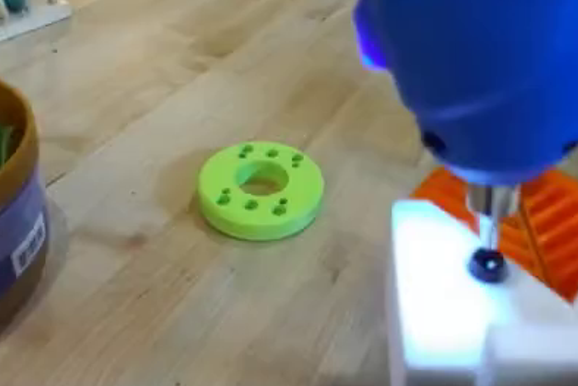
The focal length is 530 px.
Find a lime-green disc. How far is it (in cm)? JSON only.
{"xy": [261, 182], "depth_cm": 40.5}
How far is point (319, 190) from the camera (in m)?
0.383
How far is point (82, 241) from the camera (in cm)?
34.0
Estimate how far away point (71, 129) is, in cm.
42.3
